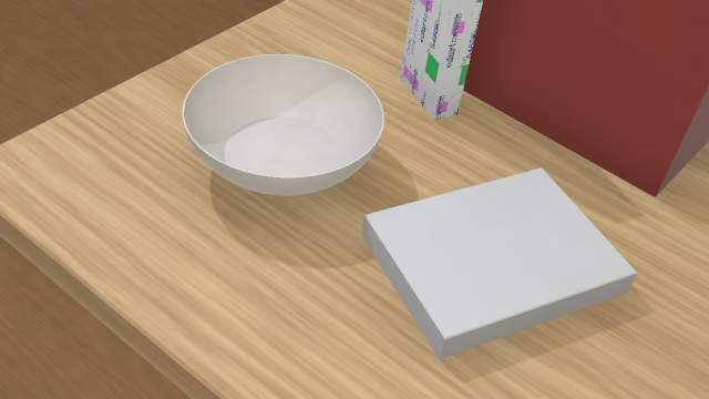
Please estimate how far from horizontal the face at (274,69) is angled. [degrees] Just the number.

70

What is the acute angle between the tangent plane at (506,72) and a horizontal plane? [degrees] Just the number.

90

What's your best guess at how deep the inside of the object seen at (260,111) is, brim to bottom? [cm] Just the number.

3.8

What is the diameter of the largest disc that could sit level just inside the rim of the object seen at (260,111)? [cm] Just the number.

13.2

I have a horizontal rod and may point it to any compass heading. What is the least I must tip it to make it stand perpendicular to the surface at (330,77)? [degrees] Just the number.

18

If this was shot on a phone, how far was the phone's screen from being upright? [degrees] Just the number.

43

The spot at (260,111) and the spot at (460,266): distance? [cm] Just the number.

19.9

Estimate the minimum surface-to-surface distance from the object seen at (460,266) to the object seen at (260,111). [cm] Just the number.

2.7

